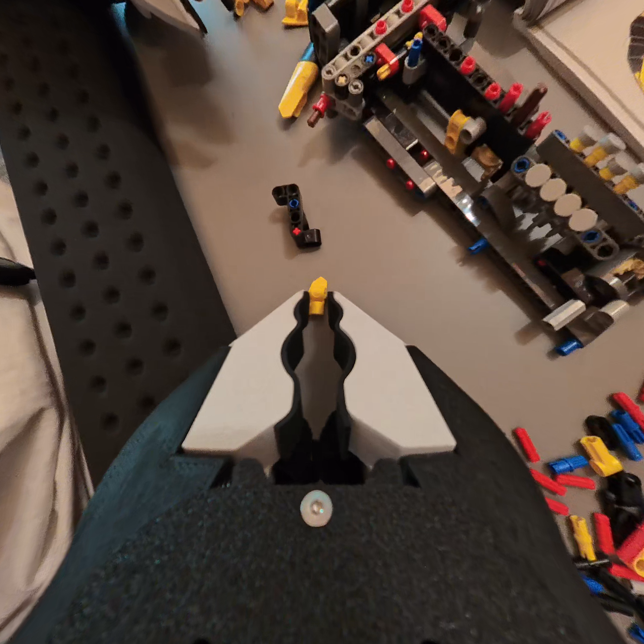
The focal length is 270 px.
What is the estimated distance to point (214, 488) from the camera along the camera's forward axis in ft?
0.186

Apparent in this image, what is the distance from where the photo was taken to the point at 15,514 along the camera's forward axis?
0.165 m

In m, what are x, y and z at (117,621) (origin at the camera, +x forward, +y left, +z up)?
(0.038, 0.029, -0.042)

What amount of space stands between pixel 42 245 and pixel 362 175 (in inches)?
7.72

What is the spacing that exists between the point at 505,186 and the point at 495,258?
0.035 m

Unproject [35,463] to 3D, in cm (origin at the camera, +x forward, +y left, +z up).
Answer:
(16.7, 17.7, -8.7)

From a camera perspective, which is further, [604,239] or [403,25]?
[403,25]

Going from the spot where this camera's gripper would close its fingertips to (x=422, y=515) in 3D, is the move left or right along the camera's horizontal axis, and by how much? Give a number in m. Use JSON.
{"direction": "right", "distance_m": 0.019}

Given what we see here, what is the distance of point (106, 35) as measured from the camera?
0.185 metres

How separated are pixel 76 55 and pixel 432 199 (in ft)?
0.802

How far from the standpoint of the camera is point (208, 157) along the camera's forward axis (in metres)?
0.177

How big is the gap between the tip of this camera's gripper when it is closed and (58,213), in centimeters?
16.5

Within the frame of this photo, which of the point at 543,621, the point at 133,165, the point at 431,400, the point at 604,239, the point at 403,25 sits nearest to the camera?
the point at 543,621

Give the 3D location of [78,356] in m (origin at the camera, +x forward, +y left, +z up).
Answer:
(0.150, 0.135, -0.019)

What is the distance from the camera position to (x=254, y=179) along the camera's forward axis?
0.170 metres

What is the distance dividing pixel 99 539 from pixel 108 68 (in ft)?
0.845

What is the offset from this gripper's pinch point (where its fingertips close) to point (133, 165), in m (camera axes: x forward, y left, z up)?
(0.007, 0.110, 0.077)

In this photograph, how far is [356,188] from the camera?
16.0 cm

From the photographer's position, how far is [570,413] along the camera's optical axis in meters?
0.132

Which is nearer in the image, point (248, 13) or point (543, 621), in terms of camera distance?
point (543, 621)

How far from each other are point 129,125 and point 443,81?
181 millimetres

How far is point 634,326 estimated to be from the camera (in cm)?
13.2

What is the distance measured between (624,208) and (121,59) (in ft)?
0.993

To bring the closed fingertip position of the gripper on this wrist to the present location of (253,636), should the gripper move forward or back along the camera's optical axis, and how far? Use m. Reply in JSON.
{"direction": "back", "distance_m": 0.115}

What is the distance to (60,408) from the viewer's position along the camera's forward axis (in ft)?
0.593

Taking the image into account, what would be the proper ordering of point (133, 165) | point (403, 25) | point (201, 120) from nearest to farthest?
1. point (403, 25)
2. point (133, 165)
3. point (201, 120)

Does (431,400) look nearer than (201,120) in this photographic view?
Yes
